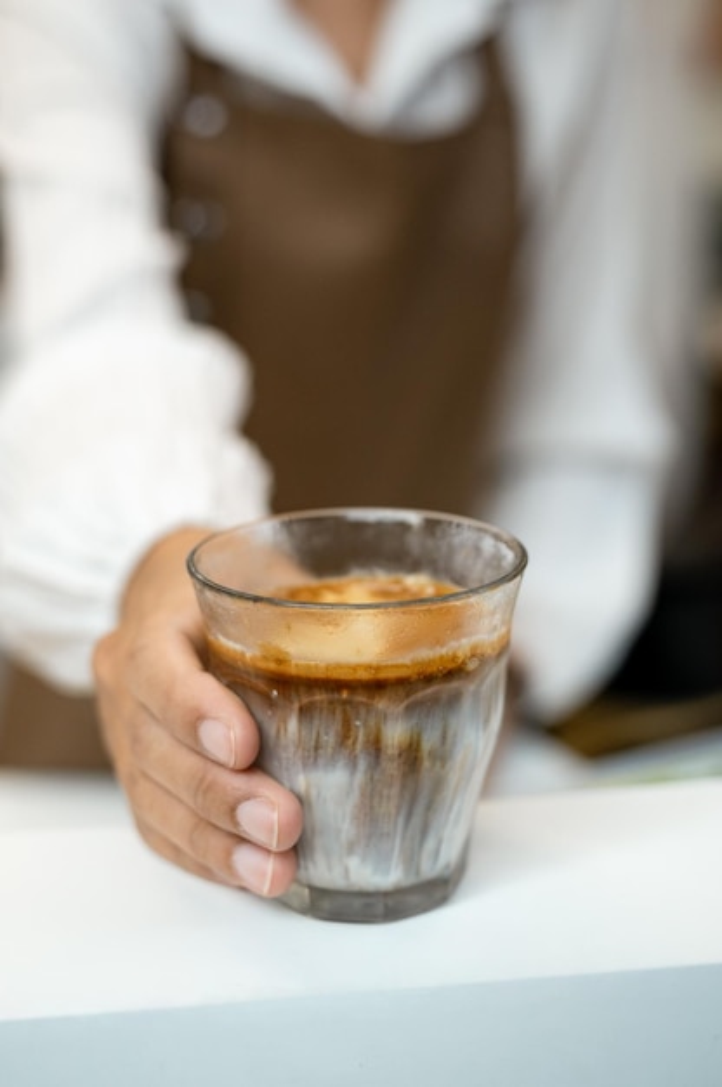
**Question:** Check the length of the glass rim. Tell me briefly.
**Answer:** Maybe 89 millimeters.

